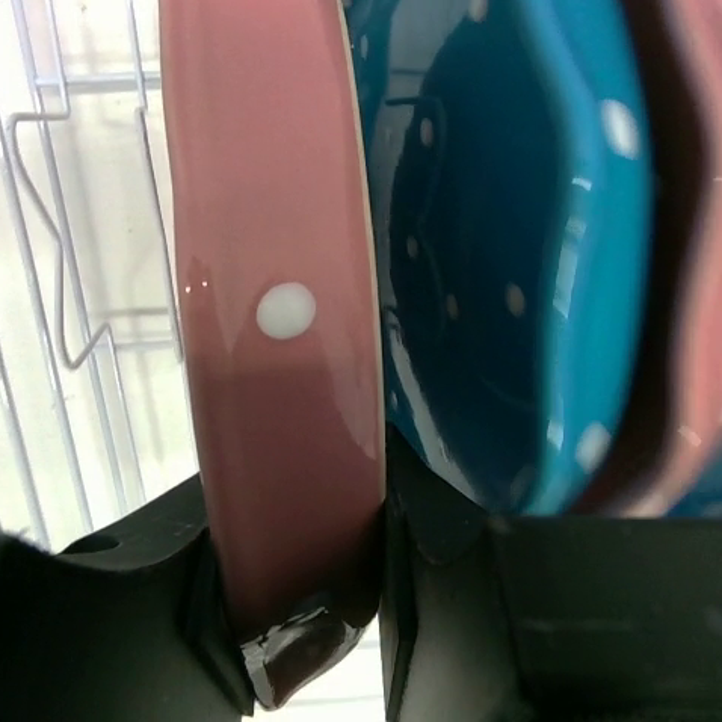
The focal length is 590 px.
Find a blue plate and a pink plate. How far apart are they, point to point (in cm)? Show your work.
Blue plate: at (503, 124), depth ≈ 9.1 cm
Pink plate: at (272, 230), depth ≈ 7.7 cm
Offset across the image ≈ 3.9 cm
Depth offset = 9.1 − 7.7 = 1.4 cm
Distance = √(offset across the image² + depth offset²) = √(3.9² + 1.4²) = 4.1 cm
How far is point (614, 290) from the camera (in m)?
0.09
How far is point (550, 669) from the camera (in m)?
0.03
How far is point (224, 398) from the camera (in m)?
0.08
